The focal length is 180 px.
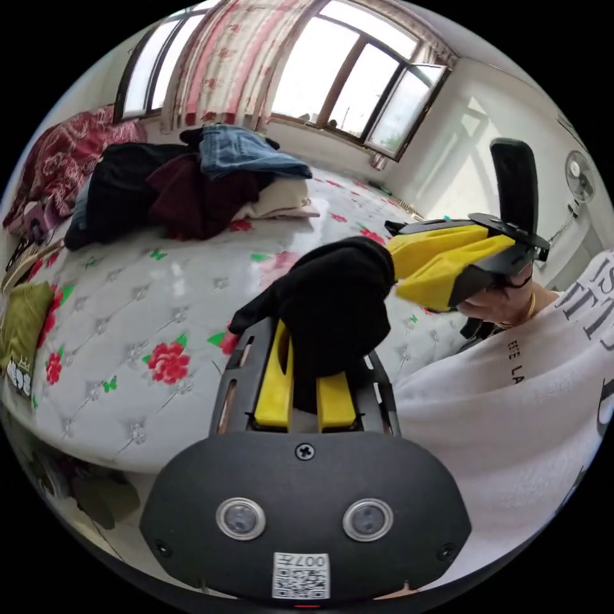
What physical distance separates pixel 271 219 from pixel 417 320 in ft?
2.018

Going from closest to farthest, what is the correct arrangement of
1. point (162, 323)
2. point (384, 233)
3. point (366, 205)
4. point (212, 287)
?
point (162, 323) < point (212, 287) < point (384, 233) < point (366, 205)

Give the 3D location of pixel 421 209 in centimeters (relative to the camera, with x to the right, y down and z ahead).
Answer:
(128.0, -116.4, 161.4)

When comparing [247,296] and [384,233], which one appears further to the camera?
[384,233]

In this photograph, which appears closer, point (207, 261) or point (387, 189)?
point (207, 261)

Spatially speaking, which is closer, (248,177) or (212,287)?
(212,287)

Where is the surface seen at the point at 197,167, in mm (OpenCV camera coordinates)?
(-341, -439, 375)

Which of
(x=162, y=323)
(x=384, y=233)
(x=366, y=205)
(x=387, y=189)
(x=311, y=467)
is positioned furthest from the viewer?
(x=387, y=189)

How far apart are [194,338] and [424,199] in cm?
234.9

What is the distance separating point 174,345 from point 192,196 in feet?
1.368

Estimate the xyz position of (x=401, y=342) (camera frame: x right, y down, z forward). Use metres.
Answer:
(0.247, 0.082, 0.442)

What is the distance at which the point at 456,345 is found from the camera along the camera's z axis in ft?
1.809

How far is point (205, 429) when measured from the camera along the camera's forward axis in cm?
20.9

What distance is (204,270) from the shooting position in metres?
0.375

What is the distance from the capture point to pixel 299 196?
567 mm

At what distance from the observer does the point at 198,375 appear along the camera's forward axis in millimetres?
254

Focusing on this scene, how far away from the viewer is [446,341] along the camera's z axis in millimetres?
531

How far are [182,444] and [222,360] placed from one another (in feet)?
0.520

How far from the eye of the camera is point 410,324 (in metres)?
0.500

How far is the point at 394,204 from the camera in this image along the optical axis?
1588 mm

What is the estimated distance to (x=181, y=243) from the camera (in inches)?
15.72

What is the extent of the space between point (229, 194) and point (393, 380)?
0.657m

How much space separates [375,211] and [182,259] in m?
1.224
